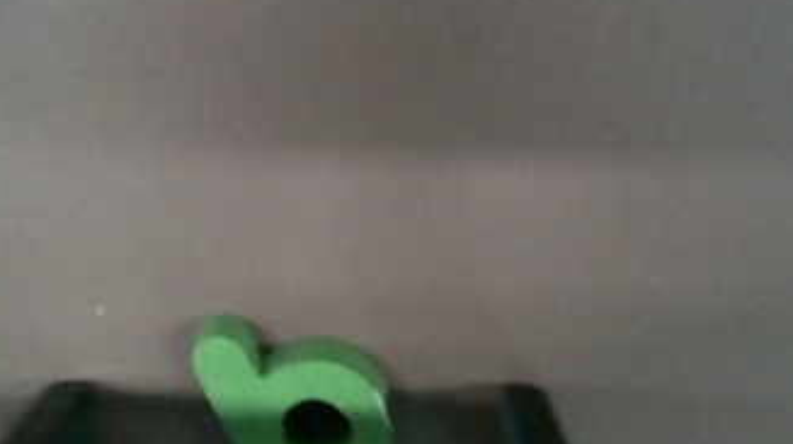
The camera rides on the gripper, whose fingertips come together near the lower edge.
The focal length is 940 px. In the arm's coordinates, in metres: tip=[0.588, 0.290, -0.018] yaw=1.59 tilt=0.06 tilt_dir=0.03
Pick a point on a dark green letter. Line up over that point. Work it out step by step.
Dark green letter: pixel (304, 418)
Spot straight below the gripper: (303, 428)
Gap right in the picture ≈ 0.001 m
Gap up in the picture ≈ 0.009 m
Picture right, in the arm's axes = (cos(yaw), sin(yaw)) = (cos(1.59), sin(1.59)) = (-0.019, 1.000)
Picture up, in the arm's axes = (-sin(yaw), cos(yaw)) = (-1.000, -0.019)
Move = gap right × picture right + gap up × picture up = 0.001 × (-0.019, 1.000) + 0.009 × (-1.000, -0.019) = (-0.009, 0.001) m
New position = tip + move = (0.588, 0.290) + (-0.009, 0.001) = (0.579, 0.291) m
Distance to move = √((-0.009)² + 0.001²) = 0.009 m
Already lined up (within 0.02 m)? 0.009 < 0.02, so yes
